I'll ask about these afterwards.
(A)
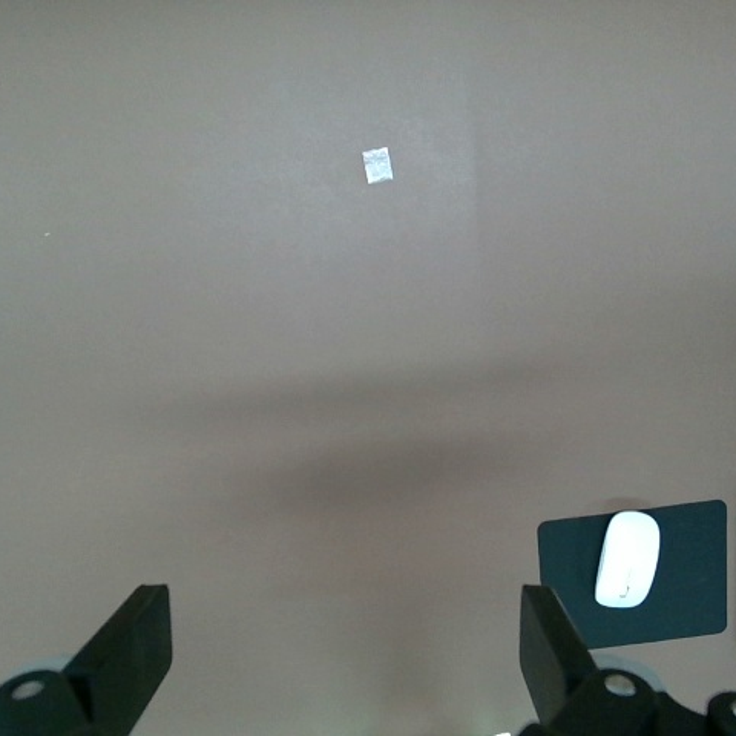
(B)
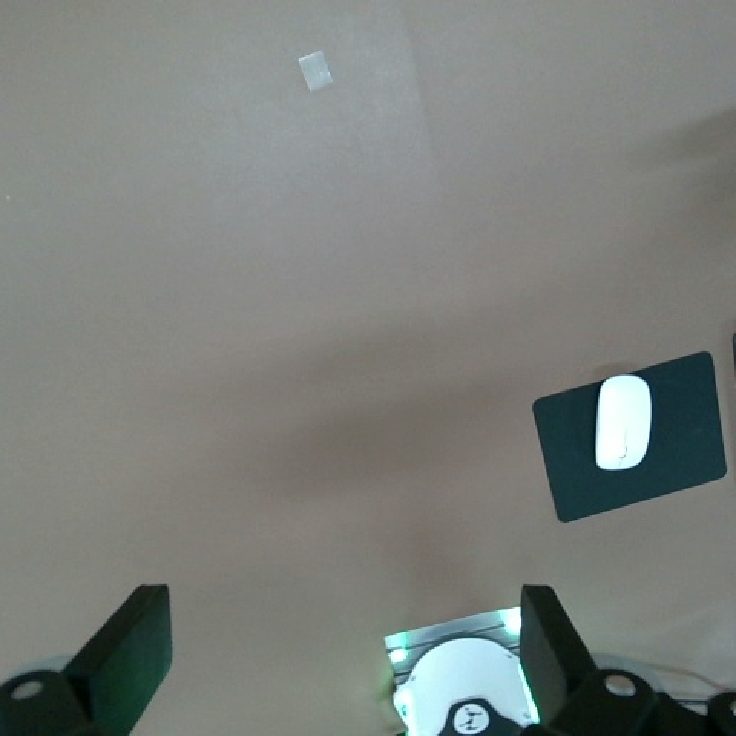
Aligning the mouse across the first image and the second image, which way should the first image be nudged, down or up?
Up.
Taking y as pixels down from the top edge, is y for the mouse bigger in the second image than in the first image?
No.
